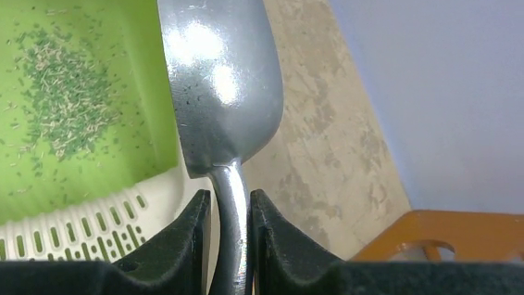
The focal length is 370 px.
> With respect to the green-lined litter box at column 56, row 157, is the scoop at column 222, row 62 on the right or the left as seen in the photo?
right
> quick depth q: does the green-lined litter box at column 56, row 157 need to go farther from the cam or closer to the cam to get to the scoop at column 222, row 62?
closer
> Which direction in the image, down or up, should the scoop at column 222, row 62 be moved toward the green-lined litter box at column 56, row 157?
down
